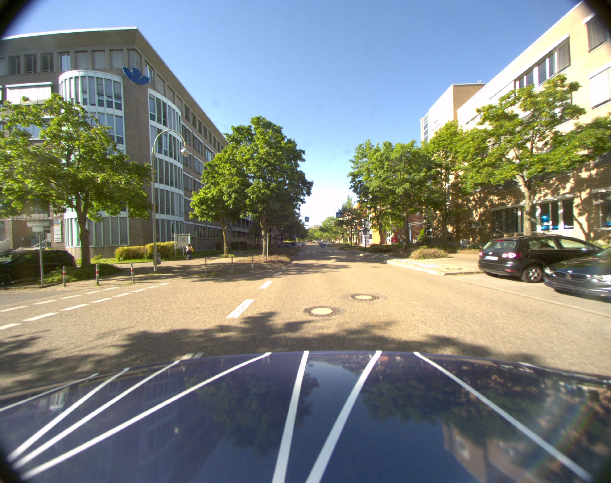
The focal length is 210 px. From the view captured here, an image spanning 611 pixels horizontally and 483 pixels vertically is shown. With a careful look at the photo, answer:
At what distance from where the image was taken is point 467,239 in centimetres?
2260

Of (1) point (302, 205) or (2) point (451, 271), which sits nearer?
(2) point (451, 271)

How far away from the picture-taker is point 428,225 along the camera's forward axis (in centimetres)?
3279

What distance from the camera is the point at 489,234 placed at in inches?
858

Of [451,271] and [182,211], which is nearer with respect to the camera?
[451,271]

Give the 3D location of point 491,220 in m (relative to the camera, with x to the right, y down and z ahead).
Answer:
(18.54, -2.34, 21.48)

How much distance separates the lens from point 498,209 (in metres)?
20.4

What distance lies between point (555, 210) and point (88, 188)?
32316 mm

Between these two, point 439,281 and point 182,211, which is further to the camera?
point 182,211

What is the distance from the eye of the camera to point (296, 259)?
70.5 ft

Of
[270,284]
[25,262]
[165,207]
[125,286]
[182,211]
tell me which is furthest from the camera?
[182,211]

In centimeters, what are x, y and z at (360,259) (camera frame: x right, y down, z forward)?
(526, 147, 2095)

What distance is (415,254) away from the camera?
16.1m

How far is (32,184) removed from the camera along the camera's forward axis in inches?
377

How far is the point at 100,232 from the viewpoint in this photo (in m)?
22.0

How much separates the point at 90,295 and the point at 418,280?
13009 millimetres

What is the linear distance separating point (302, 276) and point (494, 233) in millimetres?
21727

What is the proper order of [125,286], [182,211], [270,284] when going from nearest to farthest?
[270,284], [125,286], [182,211]

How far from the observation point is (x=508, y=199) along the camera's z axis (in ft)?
64.5

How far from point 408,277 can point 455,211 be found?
1616cm

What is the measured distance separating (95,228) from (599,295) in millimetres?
32989

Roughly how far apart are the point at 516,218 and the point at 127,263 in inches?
1331

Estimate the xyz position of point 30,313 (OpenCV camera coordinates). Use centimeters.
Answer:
(-748, 189, 582)
